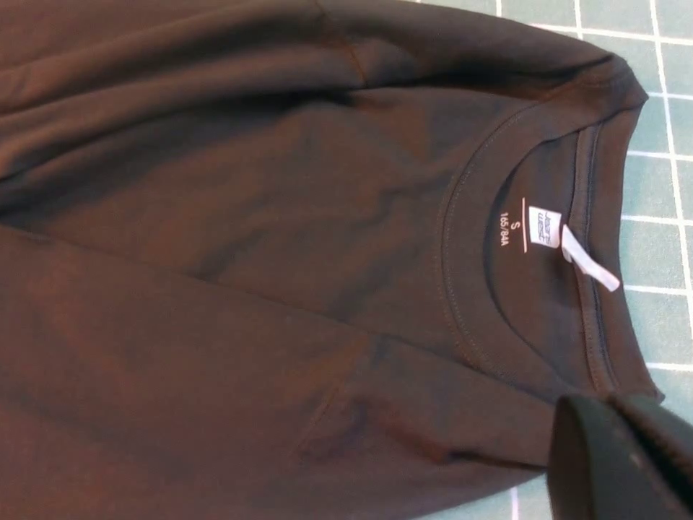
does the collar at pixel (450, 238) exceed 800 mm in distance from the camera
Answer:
No.
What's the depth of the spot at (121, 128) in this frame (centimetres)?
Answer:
About 33.5 cm.
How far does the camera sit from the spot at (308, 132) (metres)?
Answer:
About 0.348 m.
